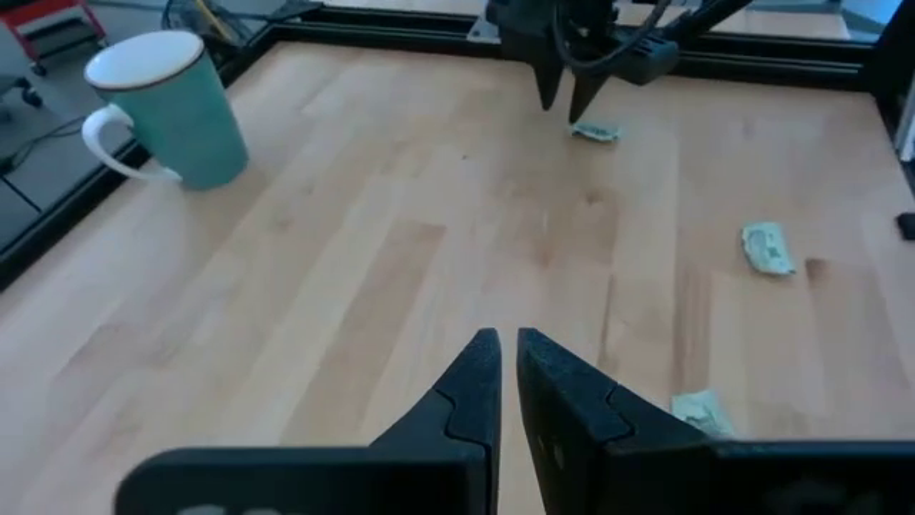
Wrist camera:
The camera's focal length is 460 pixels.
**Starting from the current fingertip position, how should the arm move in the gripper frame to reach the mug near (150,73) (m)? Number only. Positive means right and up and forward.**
(-0.258, 0.072, 0.296)

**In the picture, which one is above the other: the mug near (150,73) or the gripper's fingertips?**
the mug near (150,73)

